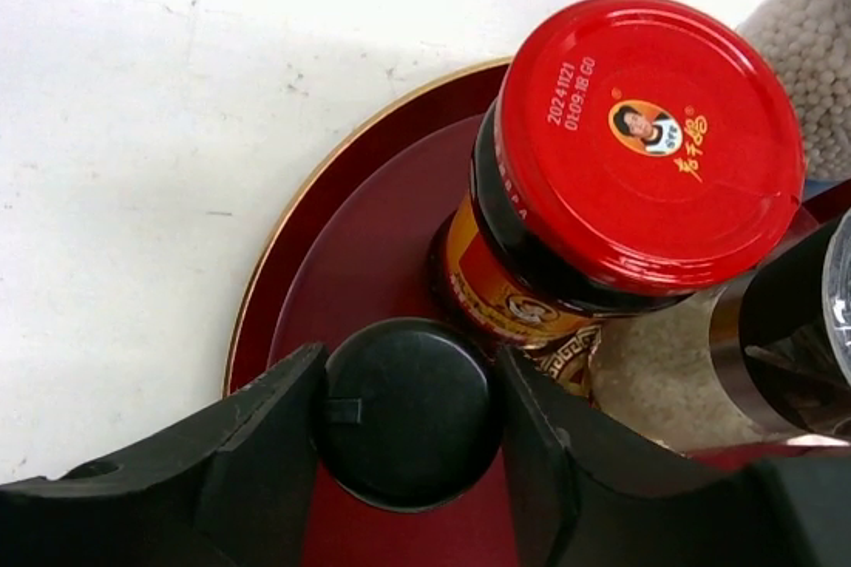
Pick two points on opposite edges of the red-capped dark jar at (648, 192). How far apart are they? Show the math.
Actual span ≈ 6.7 cm
Opposite edges: (479, 133), (779, 239)
Span in pixels = √((779 - 479)² + (239 - 133)²) = 318 px
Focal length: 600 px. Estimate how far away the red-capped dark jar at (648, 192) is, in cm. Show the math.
Depth = focal length × actual span / span in pixels = 600 × 6.7 / 318 = 12.6 cm
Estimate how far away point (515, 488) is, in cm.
11.8
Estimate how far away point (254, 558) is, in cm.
8.9
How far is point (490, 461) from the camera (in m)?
0.13
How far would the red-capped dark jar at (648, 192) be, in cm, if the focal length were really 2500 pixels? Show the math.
Depth = focal length × actual span / span in pixels = 2500 × 6.7 / 318 = 52.7 cm
